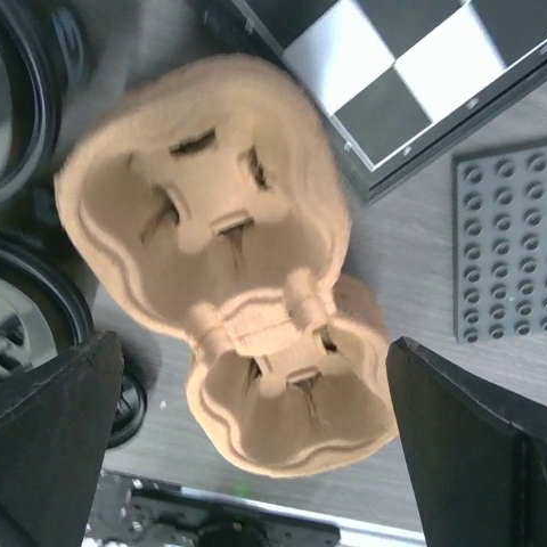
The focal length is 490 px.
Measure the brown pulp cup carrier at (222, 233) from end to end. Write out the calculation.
True size ≈ 12.7 cm
Opposite edges: (148, 84), (280, 349)
Apparent size = √((280 − 148)² + (349 − 84)²) = 296 px
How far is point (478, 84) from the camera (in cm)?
22.3
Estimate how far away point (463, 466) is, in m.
0.092
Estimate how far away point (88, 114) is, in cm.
25.3
